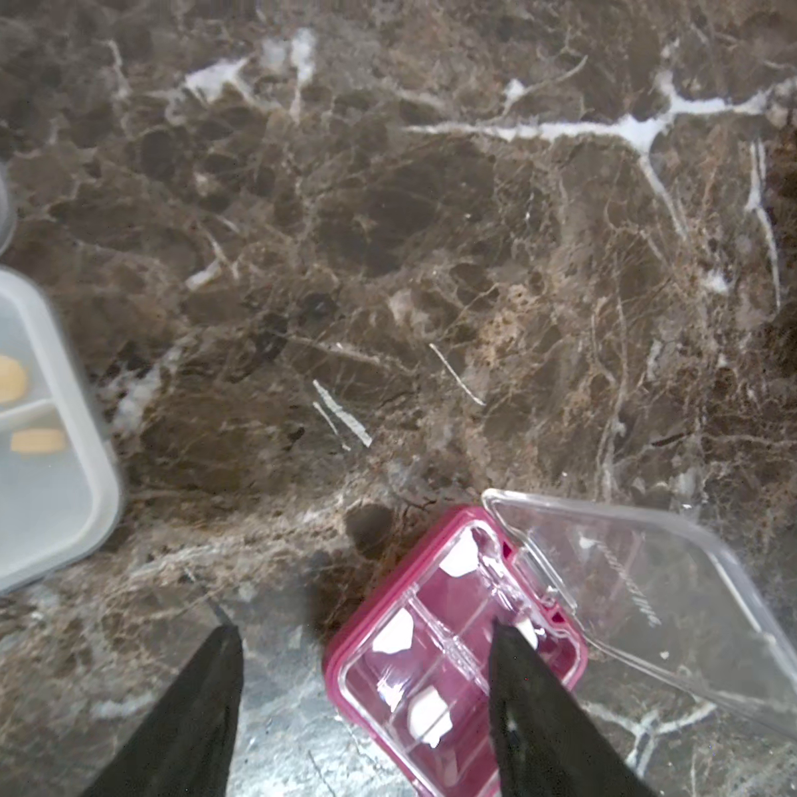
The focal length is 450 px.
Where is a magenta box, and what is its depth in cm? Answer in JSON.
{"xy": [407, 657], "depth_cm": 13.6}
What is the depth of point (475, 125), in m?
0.158
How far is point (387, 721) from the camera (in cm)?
12.9
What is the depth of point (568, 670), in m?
0.145
